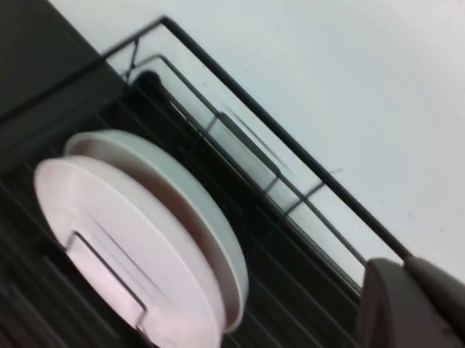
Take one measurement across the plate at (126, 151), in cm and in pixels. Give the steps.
Real size ~ 15.7 cm
Opposite edges: (99, 131), (247, 294)
Size in the image = sqrt((247 - 99)**2 + (294 - 131)**2) = 220 px
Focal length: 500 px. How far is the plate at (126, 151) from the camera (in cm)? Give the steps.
Depth = focal length * real size / size in the image = 500 * 15.7 / 220 = 35.7 cm
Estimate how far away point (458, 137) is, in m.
0.36
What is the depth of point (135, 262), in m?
0.35
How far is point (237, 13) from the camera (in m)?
0.42
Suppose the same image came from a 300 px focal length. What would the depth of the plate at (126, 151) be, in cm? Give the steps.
Depth = focal length * real size / size in the image = 300 * 15.7 / 220 = 21.4 cm
